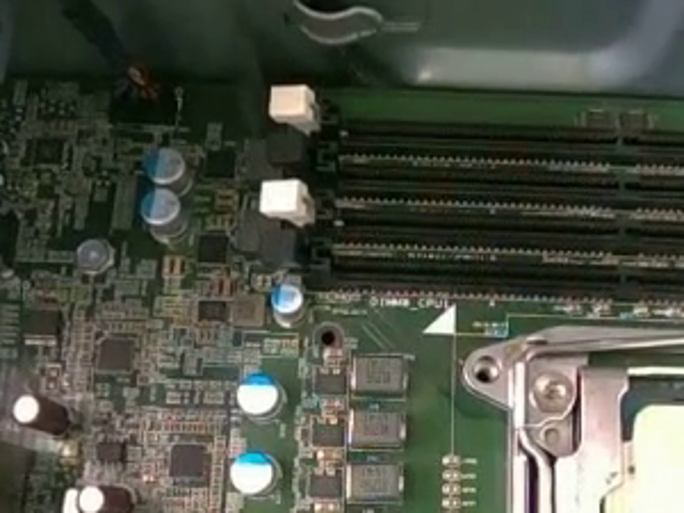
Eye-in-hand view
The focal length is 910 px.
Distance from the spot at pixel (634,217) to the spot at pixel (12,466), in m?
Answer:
They're about 0.136 meters apart.
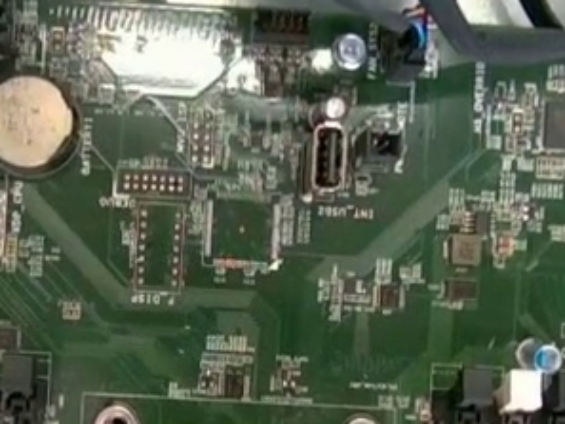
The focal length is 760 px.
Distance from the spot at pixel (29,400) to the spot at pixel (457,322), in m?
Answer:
They're about 0.098 meters apart.
